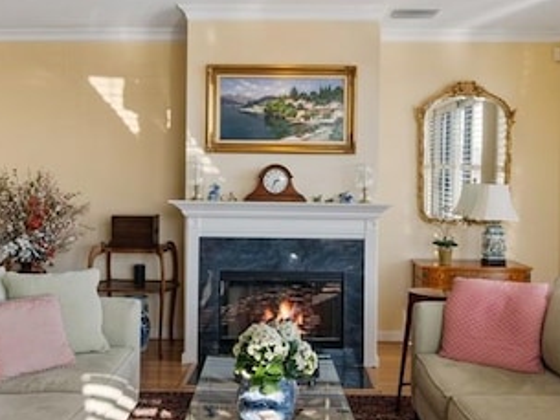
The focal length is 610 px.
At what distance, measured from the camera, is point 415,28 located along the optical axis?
5118 millimetres

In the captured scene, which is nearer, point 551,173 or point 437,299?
point 437,299

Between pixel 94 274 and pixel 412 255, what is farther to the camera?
pixel 412 255

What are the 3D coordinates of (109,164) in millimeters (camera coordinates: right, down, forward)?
(-1478, -397, 5312)

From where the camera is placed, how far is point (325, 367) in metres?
3.09

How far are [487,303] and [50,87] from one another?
160 inches

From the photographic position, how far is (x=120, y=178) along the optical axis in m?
5.31

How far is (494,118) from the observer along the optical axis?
5.22 meters

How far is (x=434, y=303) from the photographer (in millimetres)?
3330

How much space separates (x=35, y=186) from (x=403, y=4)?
10.9 feet

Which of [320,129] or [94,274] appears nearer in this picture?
[94,274]

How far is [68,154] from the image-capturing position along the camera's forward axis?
532 centimetres

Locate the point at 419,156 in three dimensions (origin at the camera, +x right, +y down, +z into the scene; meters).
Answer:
(1.19, -0.45, 5.23)

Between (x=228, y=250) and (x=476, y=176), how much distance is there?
2.21m

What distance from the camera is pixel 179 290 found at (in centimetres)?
525

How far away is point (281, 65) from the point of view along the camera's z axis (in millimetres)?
4696

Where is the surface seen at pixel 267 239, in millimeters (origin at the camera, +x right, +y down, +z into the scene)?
(-97, 220, 4611)

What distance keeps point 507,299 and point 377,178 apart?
1936mm

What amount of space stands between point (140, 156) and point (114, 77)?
0.71m

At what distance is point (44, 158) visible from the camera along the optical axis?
17.5 ft

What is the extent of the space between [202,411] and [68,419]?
510 mm
